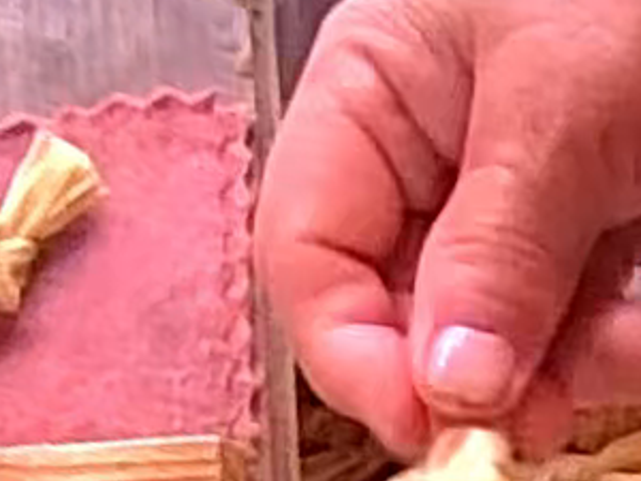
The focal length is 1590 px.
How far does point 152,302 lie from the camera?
1.340 ft

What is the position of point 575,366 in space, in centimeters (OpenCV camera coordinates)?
(4.3, 2.1, 26.5)

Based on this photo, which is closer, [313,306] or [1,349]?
[313,306]

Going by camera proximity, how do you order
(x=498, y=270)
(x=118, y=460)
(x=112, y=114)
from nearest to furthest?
(x=498, y=270)
(x=118, y=460)
(x=112, y=114)

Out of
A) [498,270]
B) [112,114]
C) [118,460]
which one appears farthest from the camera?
[112,114]

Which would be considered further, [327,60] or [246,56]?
[246,56]

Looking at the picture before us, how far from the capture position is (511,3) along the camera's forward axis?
264 mm

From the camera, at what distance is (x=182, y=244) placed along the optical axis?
1.348ft

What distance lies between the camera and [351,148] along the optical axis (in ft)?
0.884

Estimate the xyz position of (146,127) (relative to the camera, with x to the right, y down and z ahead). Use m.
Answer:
(-0.045, -0.029, 0.419)

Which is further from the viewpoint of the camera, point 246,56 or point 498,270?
point 246,56

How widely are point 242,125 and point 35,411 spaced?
9.1cm

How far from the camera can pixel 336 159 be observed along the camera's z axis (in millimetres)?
269

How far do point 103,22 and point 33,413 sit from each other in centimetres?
11.0

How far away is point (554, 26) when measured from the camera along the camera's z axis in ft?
0.848

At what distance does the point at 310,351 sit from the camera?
0.863 ft

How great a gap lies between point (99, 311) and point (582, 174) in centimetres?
18.4

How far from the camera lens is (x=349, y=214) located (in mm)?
267

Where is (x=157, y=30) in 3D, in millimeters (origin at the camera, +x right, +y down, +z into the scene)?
(-43, -56, 437)

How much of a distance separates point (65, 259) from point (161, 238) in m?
0.025

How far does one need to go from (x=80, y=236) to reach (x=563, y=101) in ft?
0.614

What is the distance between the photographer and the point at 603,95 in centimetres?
25.2

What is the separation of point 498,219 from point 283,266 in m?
0.037
